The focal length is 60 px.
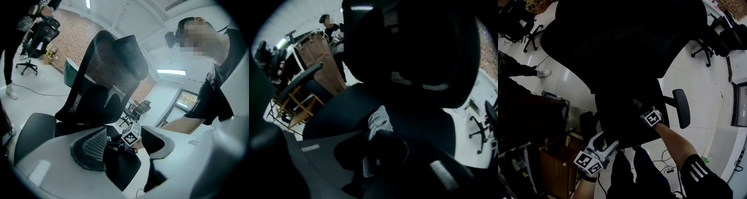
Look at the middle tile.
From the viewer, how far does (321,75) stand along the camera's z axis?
1.602 feet

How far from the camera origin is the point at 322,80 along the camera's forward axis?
0.521 m

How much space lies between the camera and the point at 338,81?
642 millimetres

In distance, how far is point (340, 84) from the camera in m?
0.677

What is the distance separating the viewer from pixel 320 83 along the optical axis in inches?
20.69

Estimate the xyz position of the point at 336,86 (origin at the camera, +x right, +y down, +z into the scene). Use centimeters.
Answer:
(-48.3, -16.3, 67.5)

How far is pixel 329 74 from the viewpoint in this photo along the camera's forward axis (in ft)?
1.788

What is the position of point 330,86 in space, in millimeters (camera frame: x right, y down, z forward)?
(-547, -158, 630)

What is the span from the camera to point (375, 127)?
10.0 cm

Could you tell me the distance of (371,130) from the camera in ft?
0.315

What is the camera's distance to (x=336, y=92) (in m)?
0.714
